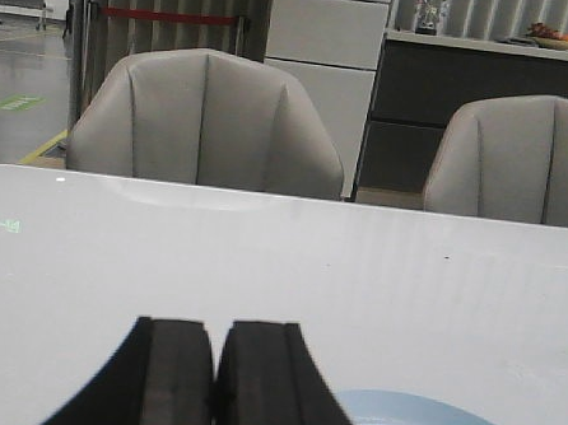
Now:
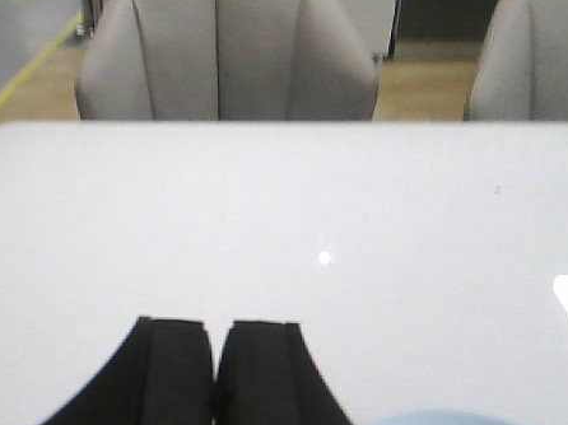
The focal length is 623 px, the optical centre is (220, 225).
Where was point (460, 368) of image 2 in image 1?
[410, 369]
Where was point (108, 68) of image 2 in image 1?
[100, 134]
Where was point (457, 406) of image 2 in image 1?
[407, 395]
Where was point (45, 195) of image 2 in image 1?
[30, 214]
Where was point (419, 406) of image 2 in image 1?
[372, 392]
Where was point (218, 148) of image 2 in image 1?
[196, 201]
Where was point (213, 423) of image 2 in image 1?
on the gripper
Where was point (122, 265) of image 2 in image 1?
[100, 269]
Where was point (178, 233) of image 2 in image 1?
[155, 253]
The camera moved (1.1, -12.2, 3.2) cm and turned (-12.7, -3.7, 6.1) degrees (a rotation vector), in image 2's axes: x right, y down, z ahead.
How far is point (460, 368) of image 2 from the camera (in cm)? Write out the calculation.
Match in image 1: (410, 369)
Lens distortion: small
With the camera's turn undone = (410, 369) rotated by (12.7, 3.7, -6.1) degrees = (457, 207)
Parallax in y = 207 - 368 = -161 px
Pixels from centre = 207 - 225 = -18 px
Depth = (focal length · move down - pixels from centre · move ahead) / parallax = (623 · (-12.2) - (-18) · 3.2) / (-161) = (-7600.6 - (-57.6)) / (-161) = -7543 / (-161) = 46.9 cm
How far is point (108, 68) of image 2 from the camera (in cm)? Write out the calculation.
Match in image 1: (100, 134)
Lens distortion: small
With the camera's turn undone = (100, 134) rotated by (12.7, 3.7, -6.1) degrees = (119, 0)
Parallax in y = 0 - 68 = -68 px
Pixels from centre = 0 - 225 = -225 px
Depth = (focal length · move down - pixels from centre · move ahead) / parallax = (623 · (-12.2) - (-225) · 3.2) / (-68) = (-7600.6 - (-720)) / (-68) = -6880.6 / (-68) = 101.2 cm
